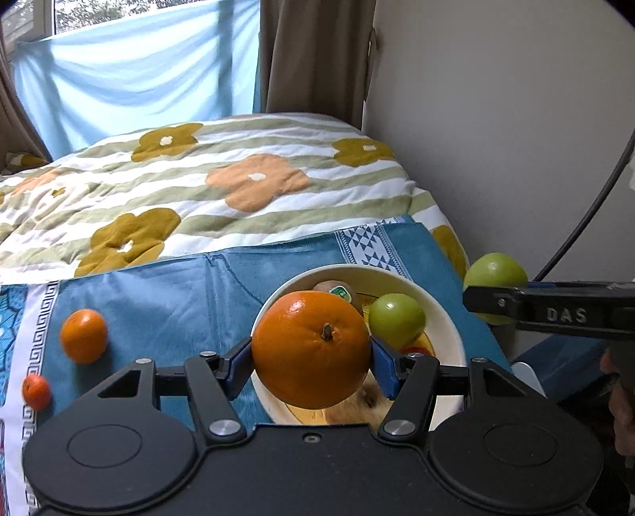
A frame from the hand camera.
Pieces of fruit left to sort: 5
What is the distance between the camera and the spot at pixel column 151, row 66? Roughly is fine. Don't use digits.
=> ninety-nine centimetres
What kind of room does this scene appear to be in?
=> It appears to be a bedroom.
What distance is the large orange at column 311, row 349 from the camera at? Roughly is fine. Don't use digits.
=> twelve centimetres
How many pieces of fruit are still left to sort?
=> There are 5 pieces of fruit left to sort.
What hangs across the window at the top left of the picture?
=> A light blue cloth
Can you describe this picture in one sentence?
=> A black gripper is in front of a bowl of fruit, with more small fruit lying to the left and a floral striped bedspread behind.
